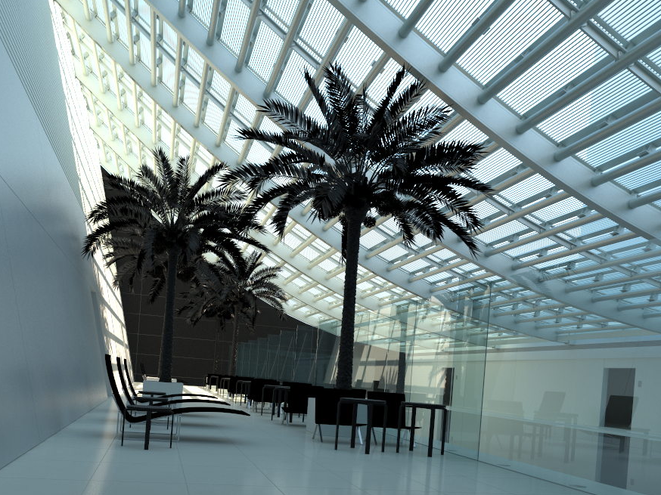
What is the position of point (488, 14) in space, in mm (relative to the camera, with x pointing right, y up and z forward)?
(2522, 3622, 11520)

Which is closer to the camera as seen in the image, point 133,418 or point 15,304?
point 15,304

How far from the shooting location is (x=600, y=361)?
7081mm

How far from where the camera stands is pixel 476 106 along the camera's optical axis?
13.4 meters

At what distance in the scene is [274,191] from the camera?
1350cm

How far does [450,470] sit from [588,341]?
2.28m

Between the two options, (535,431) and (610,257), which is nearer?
(610,257)

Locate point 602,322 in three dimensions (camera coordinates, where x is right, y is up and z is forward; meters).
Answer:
(2.95, -0.81, 7.18)

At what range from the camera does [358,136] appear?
38.4 ft

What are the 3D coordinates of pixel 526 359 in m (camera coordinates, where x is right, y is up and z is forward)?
(2.55, -1.44, 8.50)

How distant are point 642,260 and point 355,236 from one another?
6.70 metres

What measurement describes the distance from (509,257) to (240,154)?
9.72 meters

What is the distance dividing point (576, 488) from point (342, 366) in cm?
593

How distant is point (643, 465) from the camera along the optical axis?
242 inches

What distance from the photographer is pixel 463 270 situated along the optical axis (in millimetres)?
23003

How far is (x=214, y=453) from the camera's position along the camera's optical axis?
784 cm

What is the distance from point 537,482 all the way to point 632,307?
2295mm

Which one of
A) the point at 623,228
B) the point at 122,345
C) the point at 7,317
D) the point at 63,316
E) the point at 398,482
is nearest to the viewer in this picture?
the point at 398,482

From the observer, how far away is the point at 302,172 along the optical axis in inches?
507

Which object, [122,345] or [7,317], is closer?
[7,317]

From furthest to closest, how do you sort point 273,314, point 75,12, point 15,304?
point 273,314 > point 75,12 > point 15,304

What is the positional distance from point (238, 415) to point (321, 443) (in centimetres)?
584

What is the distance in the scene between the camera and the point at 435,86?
43.7ft
